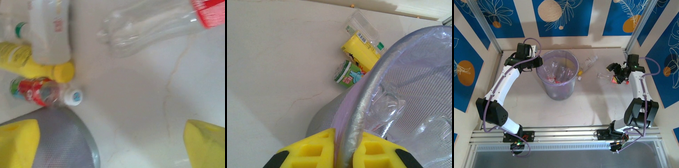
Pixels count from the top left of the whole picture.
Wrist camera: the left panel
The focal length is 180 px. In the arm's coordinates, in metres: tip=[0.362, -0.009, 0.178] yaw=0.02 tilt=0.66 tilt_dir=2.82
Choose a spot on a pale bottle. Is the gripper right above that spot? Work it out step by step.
Pale bottle: at (47, 12)
Spot straight below the gripper: (188, 66)
Gap right in the image ≈ -0.201 m
Gap up in the image ≈ 0.067 m
Image right, in the arm's axes = (cos(yaw), sin(yaw)) = (cos(0.02), sin(0.02)) = (1.000, 0.020)
Image up, in the arm's axes = (-sin(yaw), cos(yaw)) = (-0.020, 1.000)
Move = gap right × image right + gap up × image up = -0.201 × (1.000, 0.020) + 0.067 × (-0.020, 1.000) = (-0.202, 0.063) m
Target = tip + move = (0.362, -0.009) + (-0.202, 0.063) = (0.160, 0.054) m
Length of the move = √((-0.202)² + 0.063²) = 0.212 m
Lined up (within 0.02 m)? 0.212 ≥ 0.02, so no
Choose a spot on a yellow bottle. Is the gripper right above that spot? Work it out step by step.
Yellow bottle: at (29, 66)
Spot straight below the gripper: (188, 66)
Gap right in the image ≈ -0.275 m
Gap up in the image ≈ -0.033 m
Image right, in the arm's axes = (cos(yaw), sin(yaw)) = (cos(0.02), sin(0.02)) = (1.000, 0.020)
Image up, in the arm's axes = (-sin(yaw), cos(yaw)) = (-0.020, 1.000)
Move = gap right × image right + gap up × image up = -0.275 × (1.000, 0.020) + (-0.033) × (-0.020, 1.000) = (-0.274, -0.038) m
Target = tip + move = (0.362, -0.009) + (-0.274, -0.038) = (0.088, -0.047) m
Length of the move = √((-0.274)² + (-0.038)²) = 0.277 m
Lined up (within 0.02 m)? 0.277 ≥ 0.02, so no
